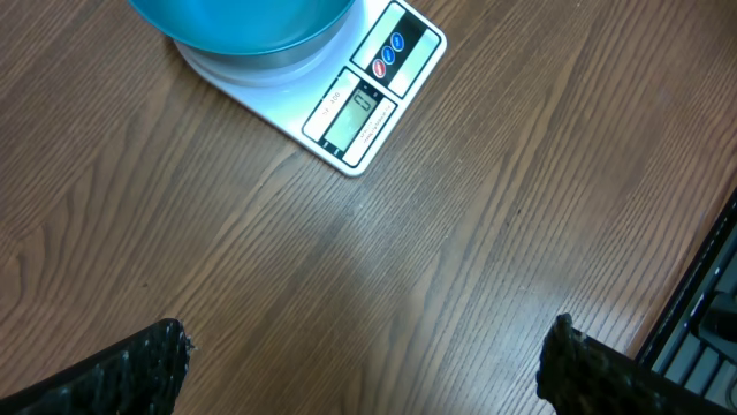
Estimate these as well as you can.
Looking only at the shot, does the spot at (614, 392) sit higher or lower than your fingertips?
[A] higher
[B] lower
B
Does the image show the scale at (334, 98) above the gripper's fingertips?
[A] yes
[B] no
A
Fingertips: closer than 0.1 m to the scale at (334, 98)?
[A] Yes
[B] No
B
